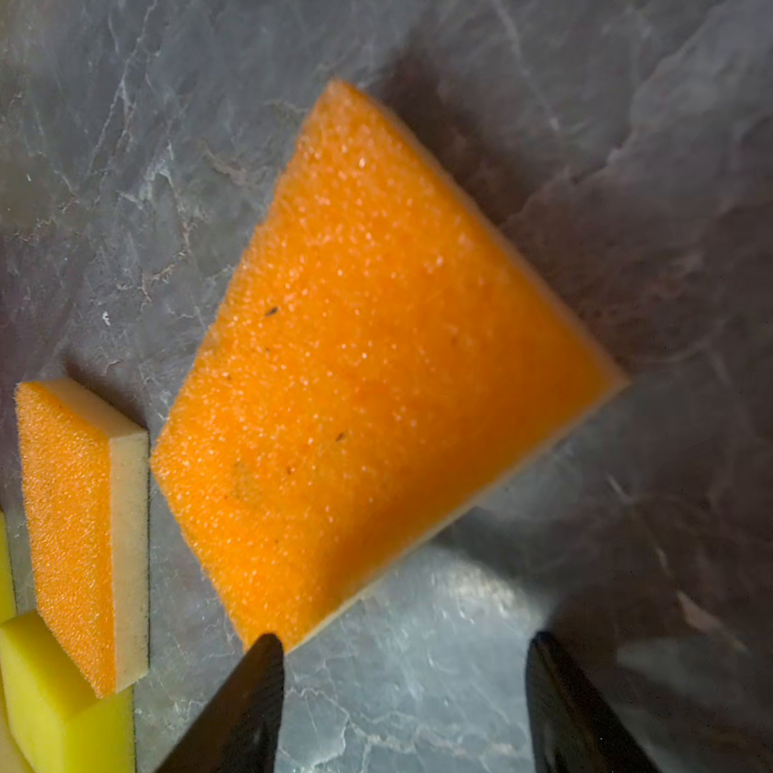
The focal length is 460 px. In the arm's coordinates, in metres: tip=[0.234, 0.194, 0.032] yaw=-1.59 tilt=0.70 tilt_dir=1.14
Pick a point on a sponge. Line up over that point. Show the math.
Sponge: at (83, 449)
Where the gripper would land: (444, 608)
Gap right in the picture ~ -0.137 m
Gap up in the picture ~ 0.017 m
Picture right, in the arm's axes = (cos(yaw), sin(yaw)) = (cos(-1.59), sin(-1.59)) = (-0.019, -1.000)
Picture up, in the arm's axes = (-sin(yaw), cos(yaw)) = (1.000, -0.019)
Move = gap right * picture right + gap up * picture up = -0.137 * (-0.019, -1.000) + 0.017 * (1.000, -0.019) = (0.020, 0.137) m
Goal = tip + move = (0.234, 0.194) + (0.020, 0.137) = (0.254, 0.331) m
Distance to move = sqrt(0.020**2 + 0.137**2) = 0.138 m
Lined up to begin with (within 0.02 m)? 0.138 >= 0.02, so no
